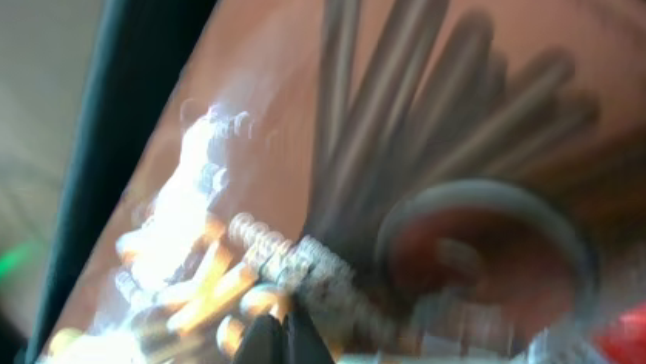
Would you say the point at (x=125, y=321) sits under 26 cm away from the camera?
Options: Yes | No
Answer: Yes
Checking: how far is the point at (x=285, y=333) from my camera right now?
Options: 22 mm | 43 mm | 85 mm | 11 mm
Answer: 85 mm
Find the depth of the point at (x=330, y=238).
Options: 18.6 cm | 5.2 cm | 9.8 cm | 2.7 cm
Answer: 9.8 cm
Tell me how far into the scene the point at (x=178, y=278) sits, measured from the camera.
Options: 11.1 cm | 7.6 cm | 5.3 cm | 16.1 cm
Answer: 11.1 cm
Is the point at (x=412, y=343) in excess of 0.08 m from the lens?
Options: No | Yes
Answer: Yes
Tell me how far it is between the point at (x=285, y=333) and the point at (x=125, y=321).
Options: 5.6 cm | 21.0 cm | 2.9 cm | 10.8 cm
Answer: 5.6 cm
